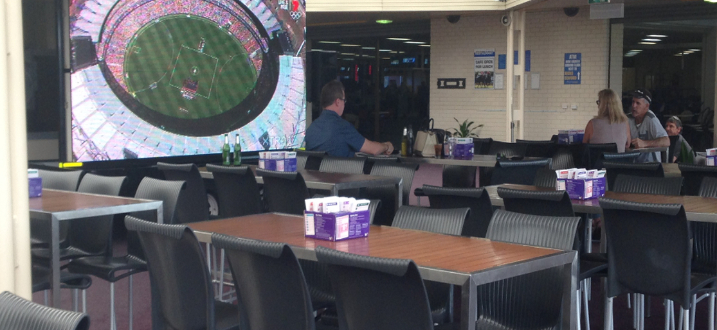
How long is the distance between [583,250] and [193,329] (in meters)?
2.79

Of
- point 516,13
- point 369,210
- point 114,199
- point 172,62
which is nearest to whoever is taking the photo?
point 369,210

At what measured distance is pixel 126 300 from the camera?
20.2ft

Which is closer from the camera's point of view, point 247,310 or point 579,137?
point 247,310

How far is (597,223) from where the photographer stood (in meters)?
8.21

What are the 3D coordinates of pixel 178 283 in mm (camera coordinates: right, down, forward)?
(-684, 450, 3256)

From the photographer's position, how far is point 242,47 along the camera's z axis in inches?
345

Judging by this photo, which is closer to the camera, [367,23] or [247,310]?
[247,310]

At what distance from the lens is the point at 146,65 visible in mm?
8049

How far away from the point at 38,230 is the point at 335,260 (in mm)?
3039

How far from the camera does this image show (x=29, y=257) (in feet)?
10.7

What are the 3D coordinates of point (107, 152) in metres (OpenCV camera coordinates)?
(-2.30, -0.12, 7.82)

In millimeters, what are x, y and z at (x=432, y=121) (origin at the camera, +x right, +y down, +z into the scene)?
(881, -518, 10222)

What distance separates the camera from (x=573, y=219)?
3.40m

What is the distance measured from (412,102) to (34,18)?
28.1 ft

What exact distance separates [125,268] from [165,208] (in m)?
0.48

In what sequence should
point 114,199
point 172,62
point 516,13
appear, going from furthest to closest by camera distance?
point 516,13 > point 172,62 > point 114,199

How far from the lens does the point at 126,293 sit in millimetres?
6422

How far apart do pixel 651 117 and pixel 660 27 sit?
5.96 meters

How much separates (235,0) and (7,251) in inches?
231

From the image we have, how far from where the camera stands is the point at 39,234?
16.8 ft

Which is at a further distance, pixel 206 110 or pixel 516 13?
pixel 516 13

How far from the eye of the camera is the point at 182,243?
3.19 metres
